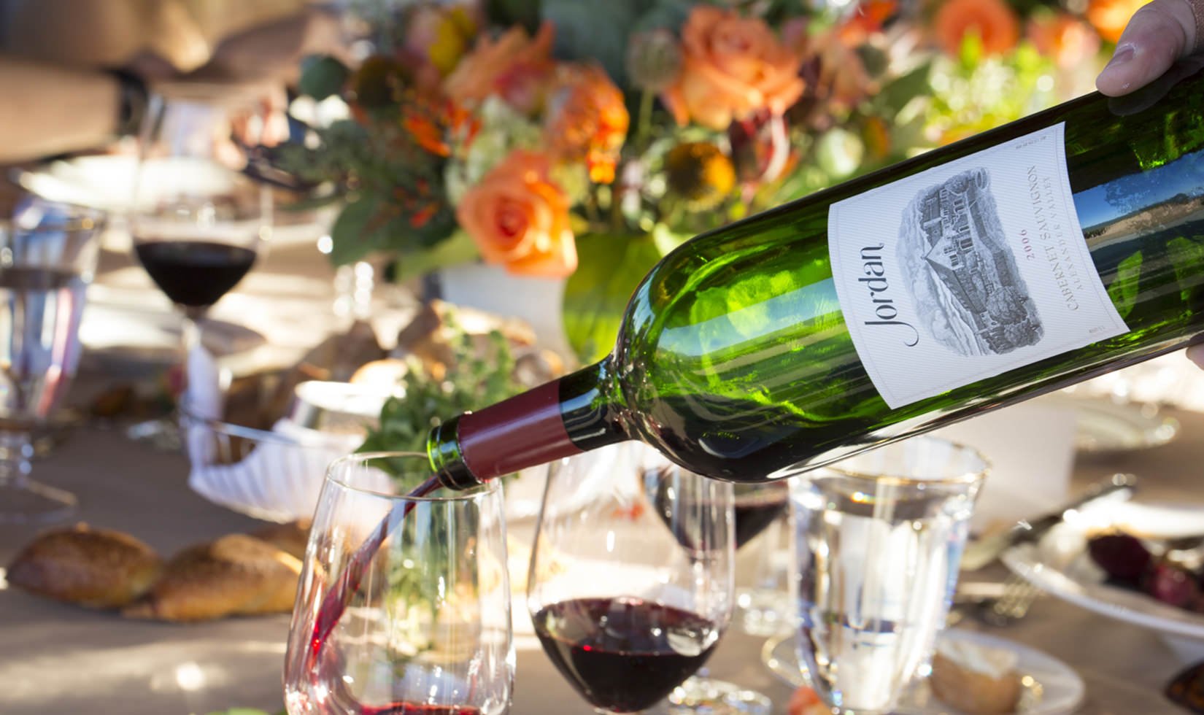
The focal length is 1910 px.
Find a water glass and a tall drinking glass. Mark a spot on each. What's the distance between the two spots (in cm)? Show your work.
Water glass: pixel (878, 565), depth ≈ 82.7 cm
Tall drinking glass: pixel (400, 597), depth ≈ 73.9 cm
Offset in the image plane ≈ 19.8 cm
Depth offset = 82.7 - 73.9 = 8.8 cm
Distance = √(offset in the image plane² + depth offset²) = √(19.8² + 8.8²) = 21.7 cm
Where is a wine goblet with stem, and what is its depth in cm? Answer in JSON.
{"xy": [196, 201], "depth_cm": 126.1}
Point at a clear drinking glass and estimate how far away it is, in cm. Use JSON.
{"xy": [631, 577], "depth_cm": 85.0}
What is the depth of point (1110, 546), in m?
1.071
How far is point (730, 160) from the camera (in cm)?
121.1
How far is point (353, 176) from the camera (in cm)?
134.7
